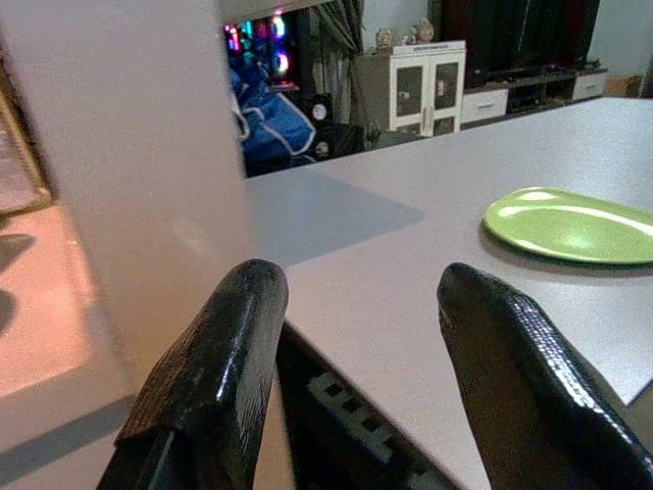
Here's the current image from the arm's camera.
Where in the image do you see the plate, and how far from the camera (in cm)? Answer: x=571, y=226, 51.3 centimeters
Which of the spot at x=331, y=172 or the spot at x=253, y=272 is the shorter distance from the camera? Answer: The spot at x=253, y=272.
